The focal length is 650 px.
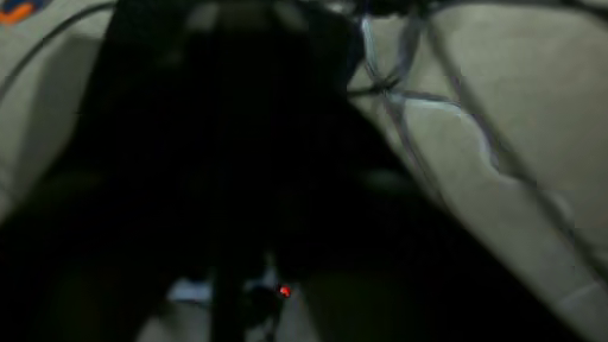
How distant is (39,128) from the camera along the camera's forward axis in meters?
0.612

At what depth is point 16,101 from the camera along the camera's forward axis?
1.942ft

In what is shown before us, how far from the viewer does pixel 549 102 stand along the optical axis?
1.980ft

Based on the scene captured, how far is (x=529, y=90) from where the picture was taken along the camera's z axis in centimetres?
59.4
